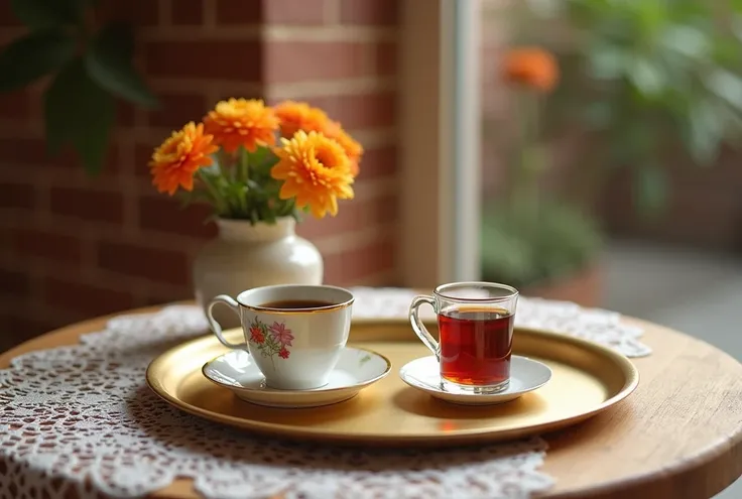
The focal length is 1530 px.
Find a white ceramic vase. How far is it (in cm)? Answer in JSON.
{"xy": [253, 261], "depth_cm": 136.7}
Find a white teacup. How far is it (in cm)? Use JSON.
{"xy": [290, 331], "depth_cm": 115.8}
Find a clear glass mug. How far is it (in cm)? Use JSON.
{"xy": [471, 334], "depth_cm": 116.5}
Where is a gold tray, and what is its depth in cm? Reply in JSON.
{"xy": [401, 401], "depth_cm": 117.3}
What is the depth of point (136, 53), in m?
1.890
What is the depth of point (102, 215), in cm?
200.1
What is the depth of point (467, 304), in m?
1.169
